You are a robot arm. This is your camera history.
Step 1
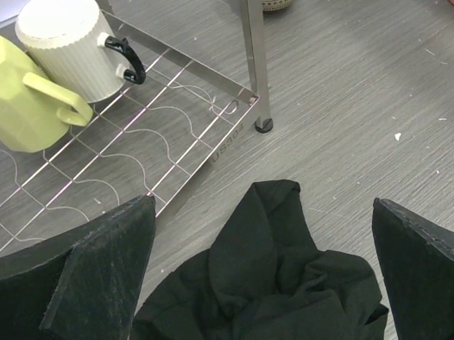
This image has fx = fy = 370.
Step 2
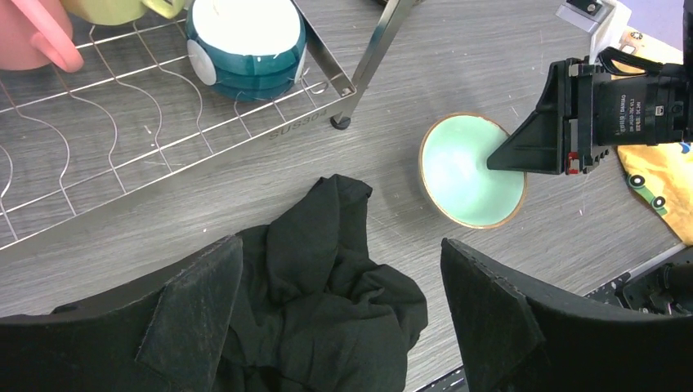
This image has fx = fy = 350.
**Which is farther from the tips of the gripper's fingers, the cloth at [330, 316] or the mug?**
The mug.

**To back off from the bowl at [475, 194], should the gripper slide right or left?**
Left.

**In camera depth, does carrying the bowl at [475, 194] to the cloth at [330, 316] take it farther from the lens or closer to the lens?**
Closer.

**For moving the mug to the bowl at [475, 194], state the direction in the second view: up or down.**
Down.

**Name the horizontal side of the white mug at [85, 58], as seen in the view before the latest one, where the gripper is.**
Right.

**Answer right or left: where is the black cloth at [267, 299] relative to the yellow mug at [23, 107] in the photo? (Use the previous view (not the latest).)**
Right.

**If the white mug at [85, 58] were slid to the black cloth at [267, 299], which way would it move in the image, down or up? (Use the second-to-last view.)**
Down.

